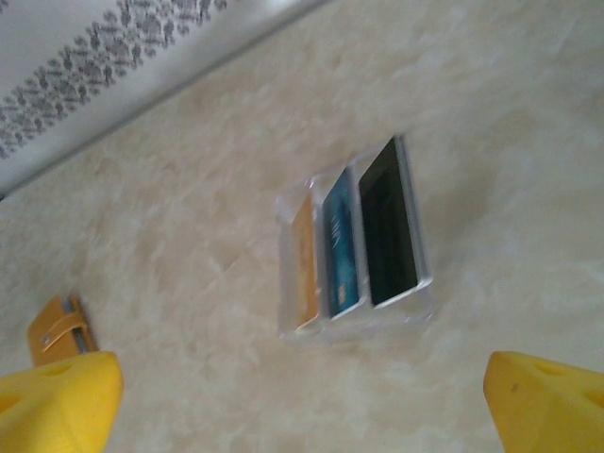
Input: What is the direct line distance between the spot at (317,396) and the spot at (118,325)?
[A] 117 mm
[B] 249 mm
Output: B
Input: What is the direct line distance between the spot at (599,170) and the spot at (354,394)?
[A] 199 mm
[B] 398 mm
Output: A
Input: What is the direct line distance between the spot at (427,166) and the spot at (230,70)?
[A] 284 mm
[B] 140 mm
Output: A
